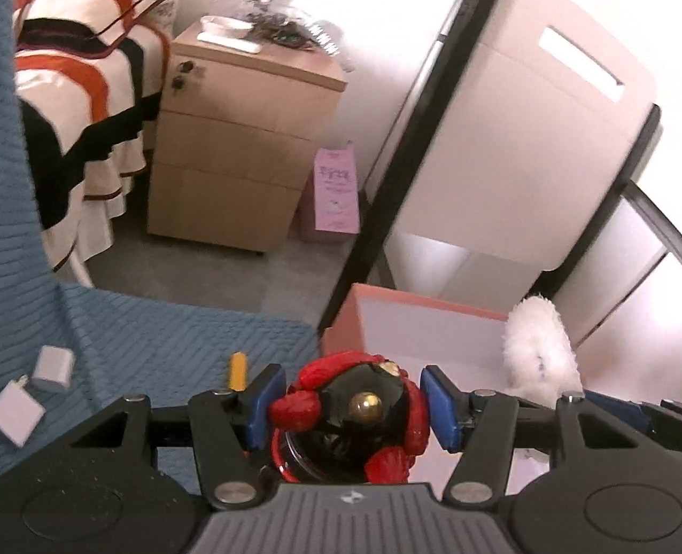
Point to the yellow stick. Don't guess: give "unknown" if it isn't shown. (238, 370)
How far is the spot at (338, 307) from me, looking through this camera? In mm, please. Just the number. 527
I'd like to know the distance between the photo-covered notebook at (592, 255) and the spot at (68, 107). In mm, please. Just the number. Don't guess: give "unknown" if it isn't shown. unknown
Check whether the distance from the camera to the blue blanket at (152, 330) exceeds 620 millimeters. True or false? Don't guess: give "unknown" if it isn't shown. False
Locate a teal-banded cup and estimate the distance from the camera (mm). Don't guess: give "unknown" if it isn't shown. unknown
